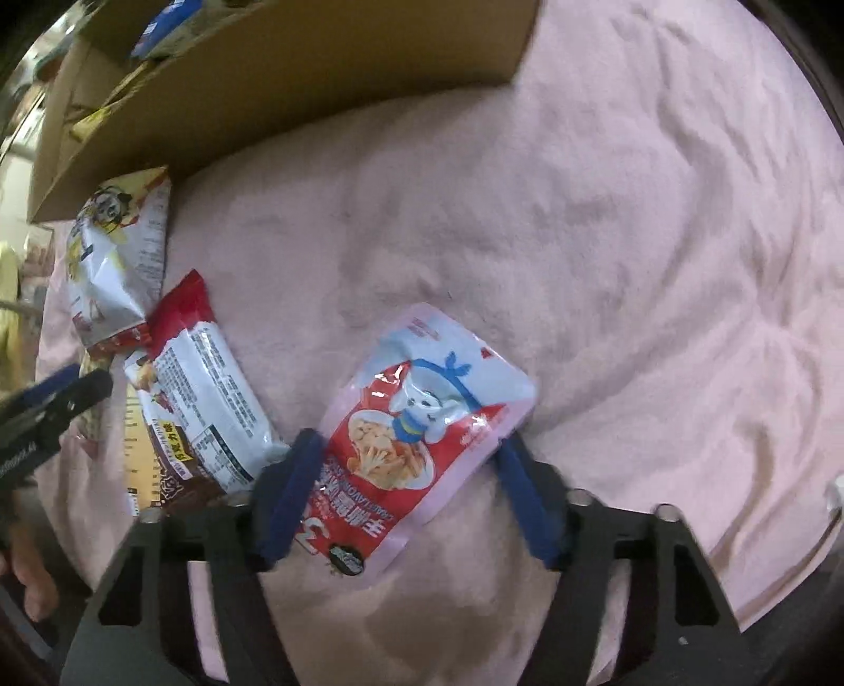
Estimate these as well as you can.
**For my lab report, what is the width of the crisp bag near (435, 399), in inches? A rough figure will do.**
I'd put it at 2 inches.

